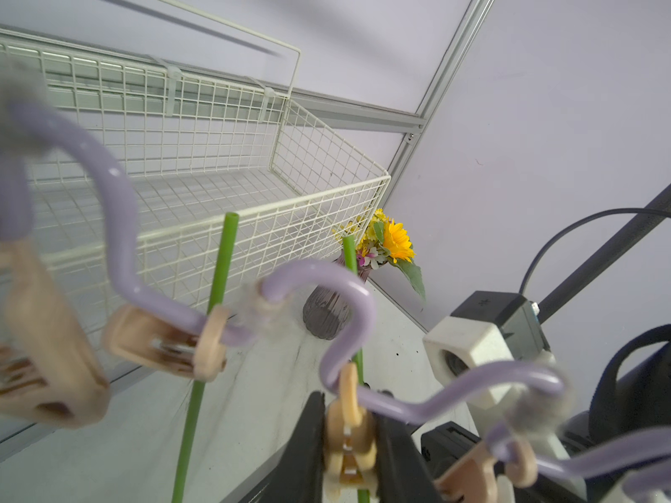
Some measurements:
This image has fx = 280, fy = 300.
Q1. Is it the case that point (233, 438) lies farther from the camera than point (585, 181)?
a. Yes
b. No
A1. b. No

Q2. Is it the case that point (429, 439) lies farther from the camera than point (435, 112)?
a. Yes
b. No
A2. b. No

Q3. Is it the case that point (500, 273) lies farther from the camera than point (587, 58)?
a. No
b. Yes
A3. b. Yes

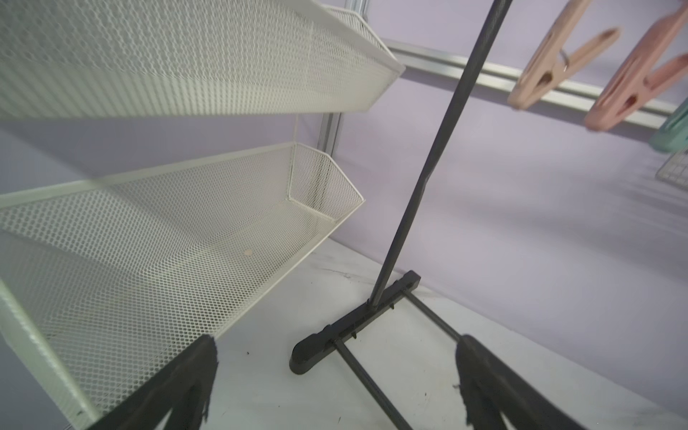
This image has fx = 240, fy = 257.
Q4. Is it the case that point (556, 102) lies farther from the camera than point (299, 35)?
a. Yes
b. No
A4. a. Yes

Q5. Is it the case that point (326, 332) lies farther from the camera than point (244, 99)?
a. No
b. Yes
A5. b. Yes

